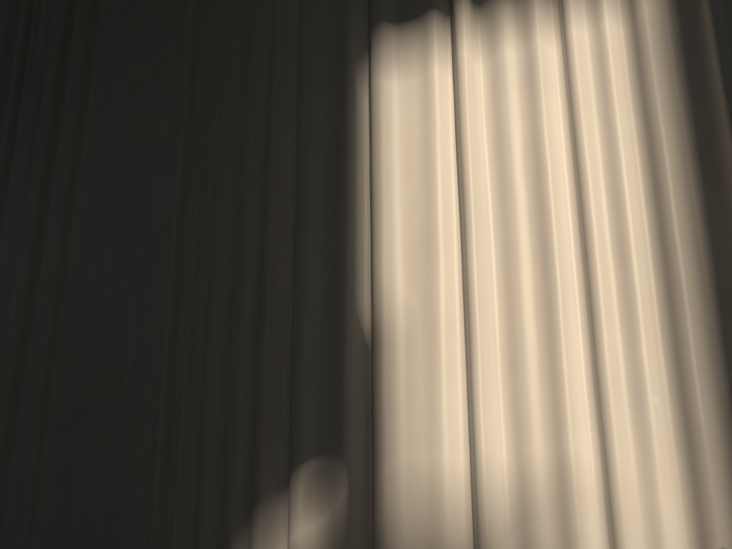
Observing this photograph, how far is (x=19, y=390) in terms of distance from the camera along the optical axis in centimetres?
498

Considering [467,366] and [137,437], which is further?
[137,437]

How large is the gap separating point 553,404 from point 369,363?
1123 millimetres

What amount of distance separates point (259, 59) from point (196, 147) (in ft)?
2.59

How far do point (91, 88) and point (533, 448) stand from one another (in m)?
4.69

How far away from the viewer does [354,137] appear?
4.45 meters

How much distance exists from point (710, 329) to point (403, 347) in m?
1.60

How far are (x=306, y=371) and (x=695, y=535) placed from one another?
7.42 ft

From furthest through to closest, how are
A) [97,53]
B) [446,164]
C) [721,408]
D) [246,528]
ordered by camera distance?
[97,53] → [446,164] → [246,528] → [721,408]

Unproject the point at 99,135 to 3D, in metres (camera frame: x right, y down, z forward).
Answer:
(-2.16, -1.12, 5.51)

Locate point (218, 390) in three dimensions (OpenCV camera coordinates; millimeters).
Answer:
(-968, 762, 4235)

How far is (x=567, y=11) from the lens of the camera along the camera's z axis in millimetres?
4087

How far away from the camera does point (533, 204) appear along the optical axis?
380cm

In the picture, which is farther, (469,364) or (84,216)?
(84,216)

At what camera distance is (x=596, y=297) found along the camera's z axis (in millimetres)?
3431

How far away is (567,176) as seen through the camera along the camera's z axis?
12.5 feet

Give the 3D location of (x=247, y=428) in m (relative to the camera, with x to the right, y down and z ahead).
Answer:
(-0.75, 0.97, 4.05)

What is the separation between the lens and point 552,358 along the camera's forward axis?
343 cm

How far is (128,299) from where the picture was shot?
481cm

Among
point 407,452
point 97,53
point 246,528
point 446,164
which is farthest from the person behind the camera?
point 97,53

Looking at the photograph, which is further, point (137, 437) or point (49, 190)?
point (49, 190)

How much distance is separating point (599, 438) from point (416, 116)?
2.29 metres

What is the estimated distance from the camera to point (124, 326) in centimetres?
474
